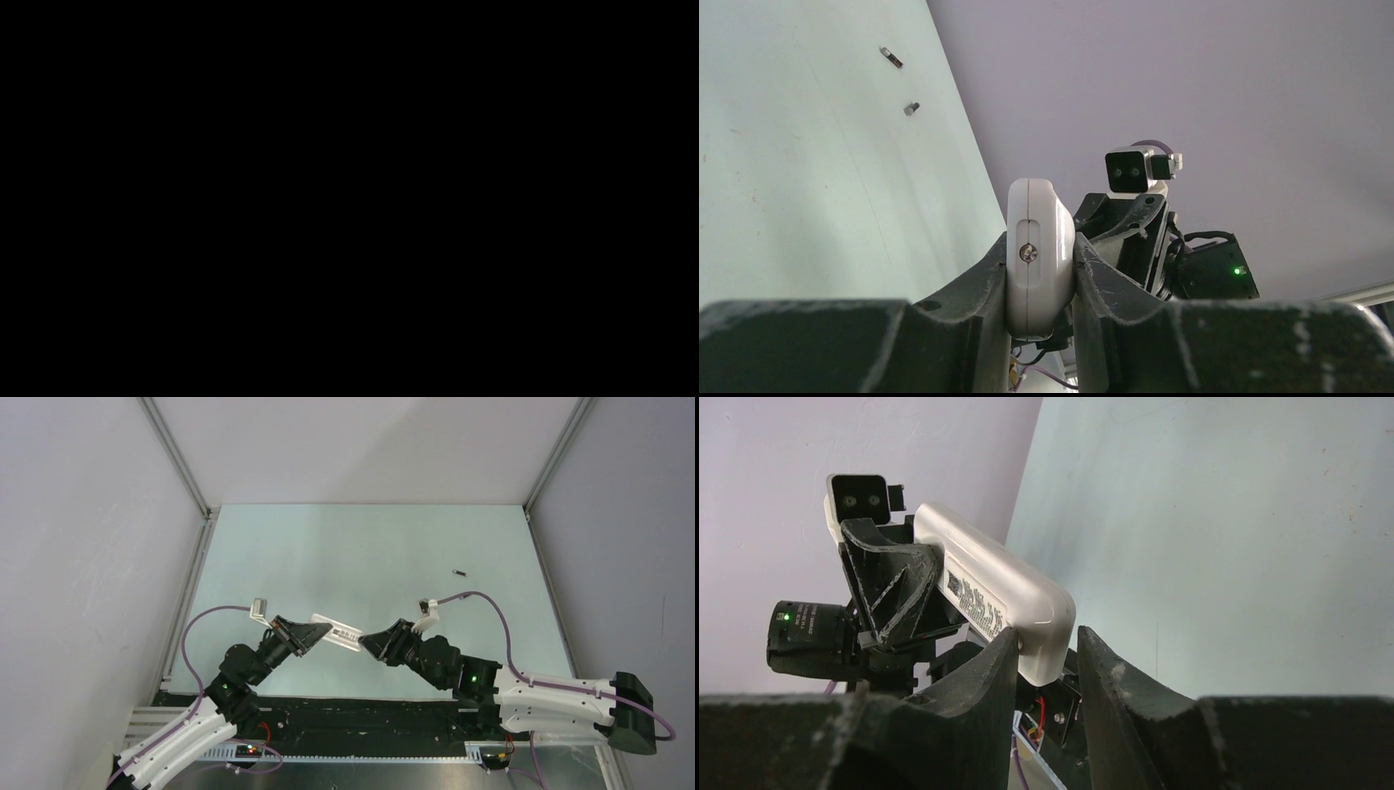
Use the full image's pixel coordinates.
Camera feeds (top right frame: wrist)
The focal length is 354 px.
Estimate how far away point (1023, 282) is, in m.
0.10
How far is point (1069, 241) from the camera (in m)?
0.12
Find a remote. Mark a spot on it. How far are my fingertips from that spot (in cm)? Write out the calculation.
Where the fingertips would meet: at (1045, 241), depth ≈ 14.9 cm
Remote: at (1040, 238), depth ≈ 10.6 cm
Ahead = object depth − fingertip depth = 10.6 − 14.9 = -4.3 cm
Right of the fingertips ≈ -0.1 cm
Down from the fingertips ≈ -0.7 cm
Total distance = √(ahead² + right² + down²) = √((-4.3)² + (-0.1)² + (-0.7)²) = 4.4 cm
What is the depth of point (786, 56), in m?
0.35
